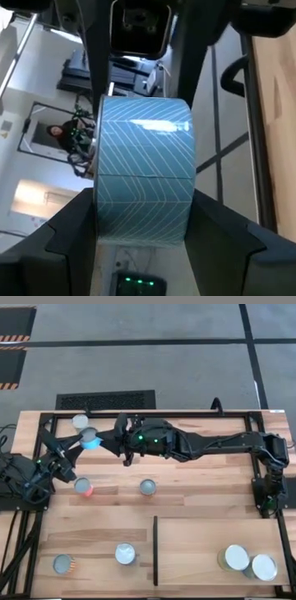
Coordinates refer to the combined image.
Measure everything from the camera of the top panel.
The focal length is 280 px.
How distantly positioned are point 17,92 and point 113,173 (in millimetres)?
4620

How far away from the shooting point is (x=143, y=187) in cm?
9.2

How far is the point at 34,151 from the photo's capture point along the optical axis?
3953 mm

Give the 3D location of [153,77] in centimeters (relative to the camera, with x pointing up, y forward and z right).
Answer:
(110.6, 442.2, 7.0)

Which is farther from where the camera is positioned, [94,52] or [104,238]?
[94,52]

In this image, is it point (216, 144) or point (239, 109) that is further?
point (216, 144)

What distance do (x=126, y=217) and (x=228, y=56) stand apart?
2.858 meters

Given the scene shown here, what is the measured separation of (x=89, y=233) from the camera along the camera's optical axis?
7.9 centimetres

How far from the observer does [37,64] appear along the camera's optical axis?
436.8 cm

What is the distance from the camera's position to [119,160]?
93 mm

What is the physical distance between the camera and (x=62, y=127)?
399.5 cm

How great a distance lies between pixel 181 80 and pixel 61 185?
4089 millimetres

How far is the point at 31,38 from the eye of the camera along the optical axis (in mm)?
4469

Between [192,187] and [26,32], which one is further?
[26,32]

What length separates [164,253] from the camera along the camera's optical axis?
2833 mm

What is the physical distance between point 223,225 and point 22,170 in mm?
4229

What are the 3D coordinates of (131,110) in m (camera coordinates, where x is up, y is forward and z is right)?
(0.014, 0.102, -0.006)
